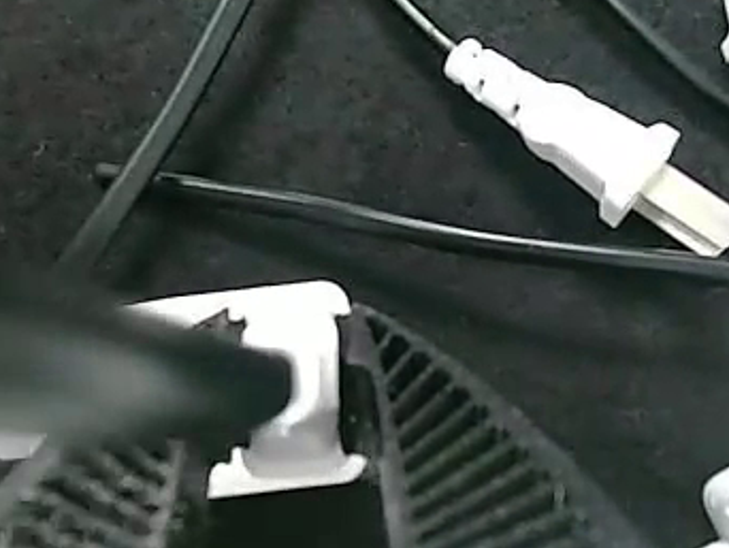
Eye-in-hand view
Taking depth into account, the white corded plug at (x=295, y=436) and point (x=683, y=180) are 69 mm apart.
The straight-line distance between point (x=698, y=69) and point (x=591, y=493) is 94 mm.
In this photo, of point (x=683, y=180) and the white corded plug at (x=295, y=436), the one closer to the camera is the white corded plug at (x=295, y=436).
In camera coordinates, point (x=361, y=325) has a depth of 131 mm.
